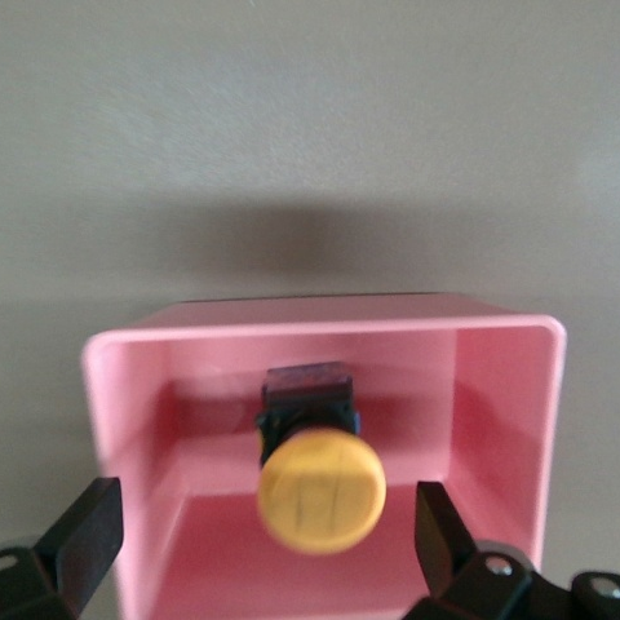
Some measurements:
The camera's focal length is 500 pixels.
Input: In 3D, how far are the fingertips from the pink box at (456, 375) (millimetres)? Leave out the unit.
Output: 107
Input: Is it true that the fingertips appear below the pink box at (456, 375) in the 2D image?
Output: yes
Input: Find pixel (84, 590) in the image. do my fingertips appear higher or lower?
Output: higher
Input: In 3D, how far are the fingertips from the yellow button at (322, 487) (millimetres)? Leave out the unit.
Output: 22
